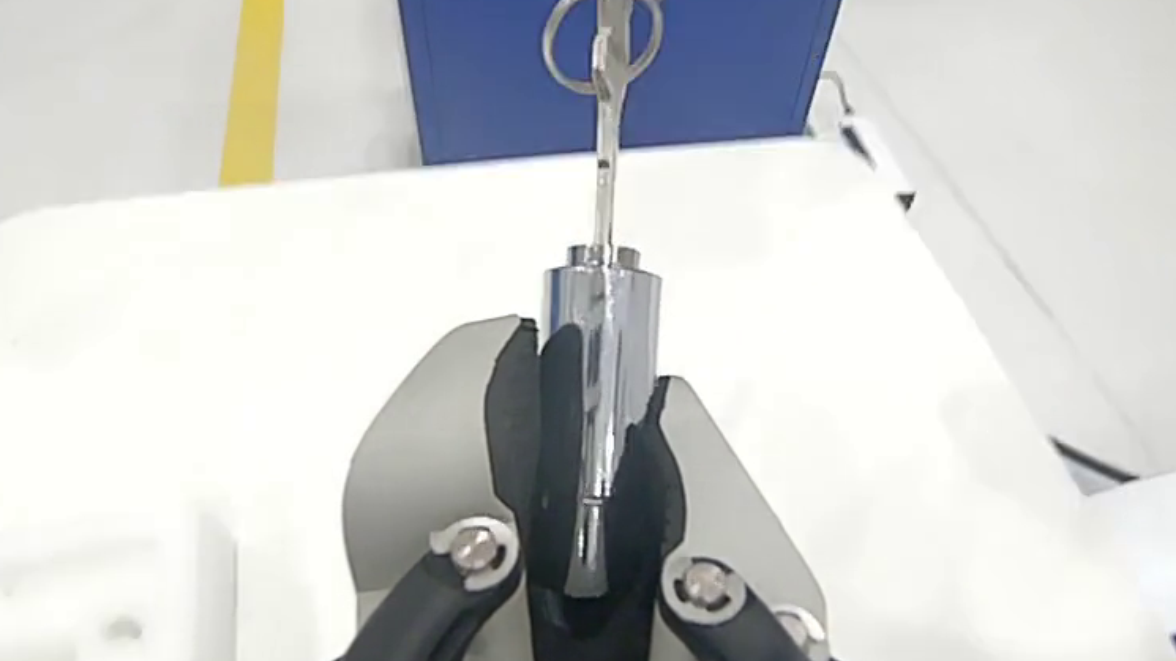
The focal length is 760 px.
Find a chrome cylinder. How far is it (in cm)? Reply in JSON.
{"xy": [610, 302], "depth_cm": 11.3}
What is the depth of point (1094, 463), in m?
1.104
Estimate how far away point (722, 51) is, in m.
1.081
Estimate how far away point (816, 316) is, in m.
0.443
